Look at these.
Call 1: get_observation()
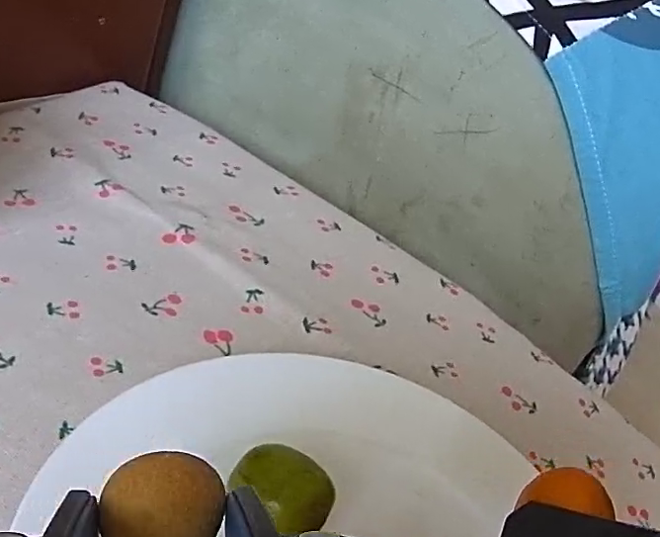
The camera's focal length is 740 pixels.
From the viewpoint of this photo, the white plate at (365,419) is 267mm away.
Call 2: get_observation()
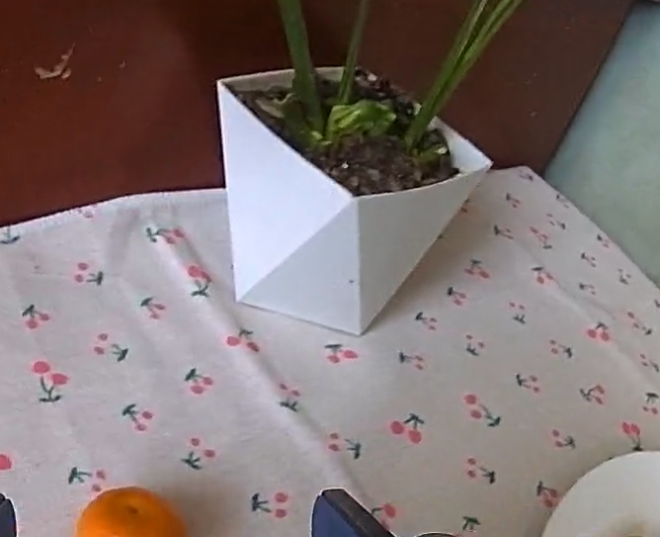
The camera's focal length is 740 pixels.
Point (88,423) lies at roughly 243mm from the camera.
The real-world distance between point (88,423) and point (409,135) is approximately 165mm.
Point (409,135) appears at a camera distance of 292mm.
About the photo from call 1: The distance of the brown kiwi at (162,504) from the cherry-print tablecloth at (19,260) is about 187mm.
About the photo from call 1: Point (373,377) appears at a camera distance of 278mm.
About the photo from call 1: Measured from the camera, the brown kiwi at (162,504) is 135mm away.
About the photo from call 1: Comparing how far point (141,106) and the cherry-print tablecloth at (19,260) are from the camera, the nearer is the cherry-print tablecloth at (19,260).
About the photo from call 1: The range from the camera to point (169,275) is 310mm.
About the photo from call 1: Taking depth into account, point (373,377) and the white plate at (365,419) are 18mm apart.
